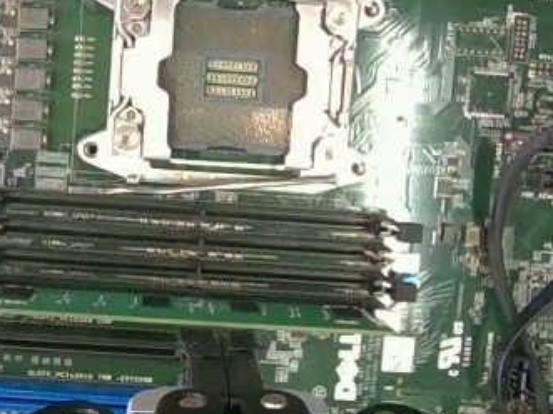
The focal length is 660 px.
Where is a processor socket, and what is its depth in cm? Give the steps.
Location: (233, 59)
Edge pixels: (113, 67), (353, 78)
Apparent size = √((353 − 113)² + (78 − 67)²) = 240 px
Real size ≈ 8.3 cm
Distance = focal length × real size / apparent size = 660 × 8.3 / 240 = 22.8 cm
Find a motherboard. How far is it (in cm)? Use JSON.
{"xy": [181, 75], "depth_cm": 22.7}
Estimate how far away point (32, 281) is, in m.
0.230
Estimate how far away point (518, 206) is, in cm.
23.6
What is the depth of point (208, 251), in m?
0.232
